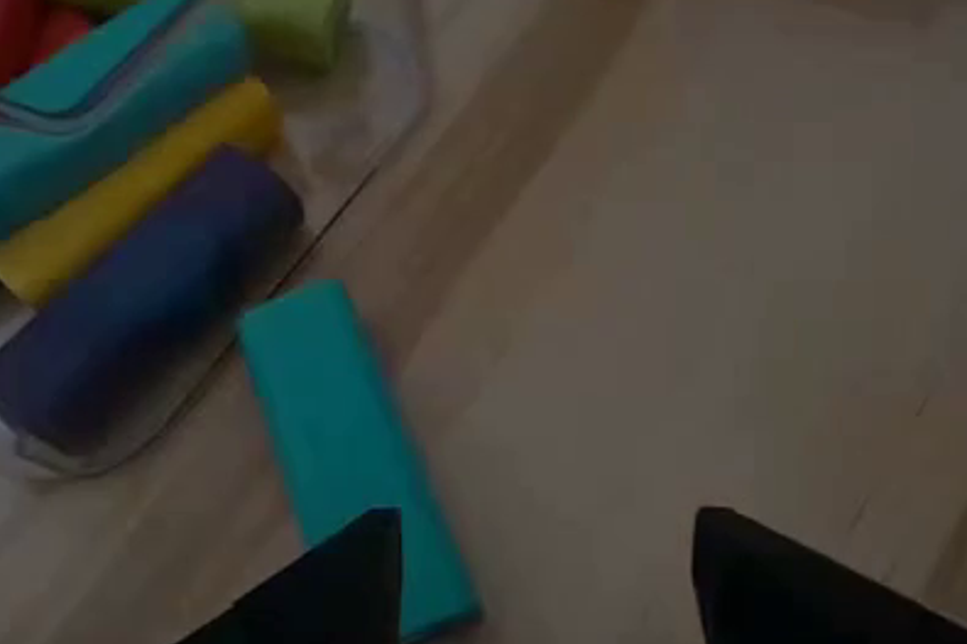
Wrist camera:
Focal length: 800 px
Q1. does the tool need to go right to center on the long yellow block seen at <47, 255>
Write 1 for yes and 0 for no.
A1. 0

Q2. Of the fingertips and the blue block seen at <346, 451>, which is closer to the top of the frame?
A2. The blue block seen at <346, 451>.

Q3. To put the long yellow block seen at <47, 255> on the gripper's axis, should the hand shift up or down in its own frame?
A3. Up.

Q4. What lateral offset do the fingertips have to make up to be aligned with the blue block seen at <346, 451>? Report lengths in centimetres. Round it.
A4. 4cm to the left.

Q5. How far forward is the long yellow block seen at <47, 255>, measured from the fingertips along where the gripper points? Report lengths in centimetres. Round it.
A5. Around 8cm.

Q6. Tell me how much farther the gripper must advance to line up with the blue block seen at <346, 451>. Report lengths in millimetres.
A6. Around 42mm.

